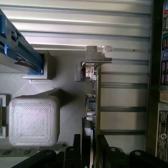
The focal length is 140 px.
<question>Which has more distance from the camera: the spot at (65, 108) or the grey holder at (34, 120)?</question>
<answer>spot at (65, 108)</answer>
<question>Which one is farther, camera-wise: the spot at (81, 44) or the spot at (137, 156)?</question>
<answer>spot at (81, 44)</answer>
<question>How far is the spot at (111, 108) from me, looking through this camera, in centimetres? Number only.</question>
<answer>22.8</answer>
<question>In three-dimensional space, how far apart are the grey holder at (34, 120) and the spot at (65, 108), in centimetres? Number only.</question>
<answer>13.9</answer>
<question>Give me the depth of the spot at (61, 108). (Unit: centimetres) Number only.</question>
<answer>21.4</answer>
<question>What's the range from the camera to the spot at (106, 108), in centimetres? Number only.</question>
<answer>22.7</answer>
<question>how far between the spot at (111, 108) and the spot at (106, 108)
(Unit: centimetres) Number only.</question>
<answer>0.8</answer>
